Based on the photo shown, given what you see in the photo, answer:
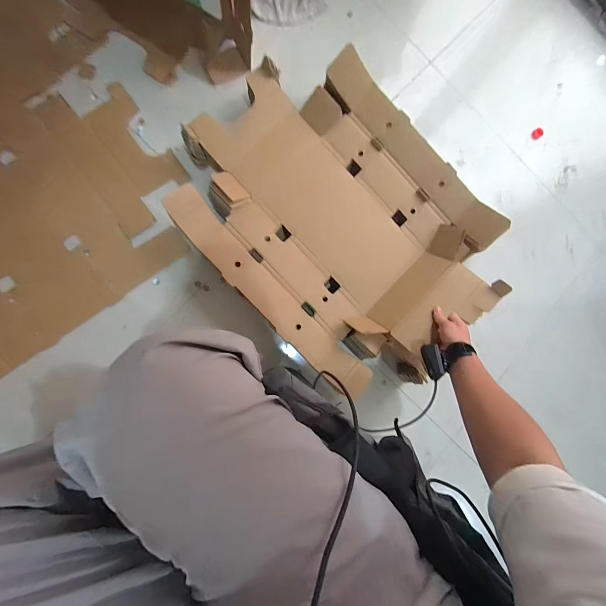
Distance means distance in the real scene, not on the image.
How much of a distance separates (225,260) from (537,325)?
135.7 centimetres

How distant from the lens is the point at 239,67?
85.6 cm

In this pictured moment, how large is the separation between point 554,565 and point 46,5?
1427mm

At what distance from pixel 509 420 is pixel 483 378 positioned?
0.09m

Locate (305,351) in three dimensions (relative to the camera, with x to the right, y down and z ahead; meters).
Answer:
(0.005, 0.114, 0.706)

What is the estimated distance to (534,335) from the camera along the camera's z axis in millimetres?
1363

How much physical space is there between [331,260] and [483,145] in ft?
2.38

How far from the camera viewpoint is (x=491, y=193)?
106.2 cm

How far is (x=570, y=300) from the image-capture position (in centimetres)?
113.0

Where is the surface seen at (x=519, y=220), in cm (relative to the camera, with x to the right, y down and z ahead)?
(71.9, -27.4, 101.2)

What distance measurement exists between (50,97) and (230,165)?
47.7 centimetres

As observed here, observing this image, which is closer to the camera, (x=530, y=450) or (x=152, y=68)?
(x=530, y=450)

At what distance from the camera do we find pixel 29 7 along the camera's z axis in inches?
30.89

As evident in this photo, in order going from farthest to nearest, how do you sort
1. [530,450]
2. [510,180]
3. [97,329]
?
[510,180] > [97,329] > [530,450]

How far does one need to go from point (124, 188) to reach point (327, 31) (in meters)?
0.79

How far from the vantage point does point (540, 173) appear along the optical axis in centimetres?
107.5

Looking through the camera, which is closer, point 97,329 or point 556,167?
point 97,329

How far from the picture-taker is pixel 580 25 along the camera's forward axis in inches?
50.40

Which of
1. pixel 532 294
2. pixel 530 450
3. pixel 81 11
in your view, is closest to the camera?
pixel 530 450

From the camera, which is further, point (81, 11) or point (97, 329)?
point (81, 11)

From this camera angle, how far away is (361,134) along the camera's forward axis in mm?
783

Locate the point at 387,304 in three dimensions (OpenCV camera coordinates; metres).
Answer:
(0.210, 0.003, 0.751)

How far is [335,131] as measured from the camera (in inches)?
31.07
